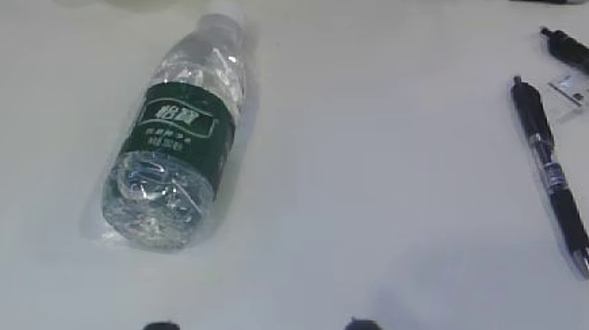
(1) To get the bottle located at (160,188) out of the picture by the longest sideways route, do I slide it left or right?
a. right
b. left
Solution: a
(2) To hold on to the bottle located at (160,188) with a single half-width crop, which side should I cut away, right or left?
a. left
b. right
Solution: b
